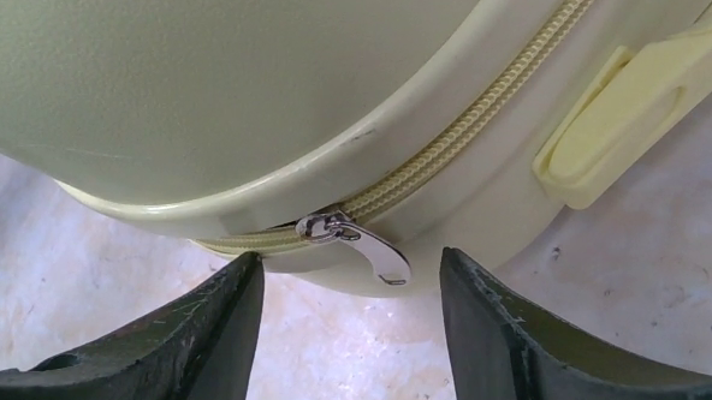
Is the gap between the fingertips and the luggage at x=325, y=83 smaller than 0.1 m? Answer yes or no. yes
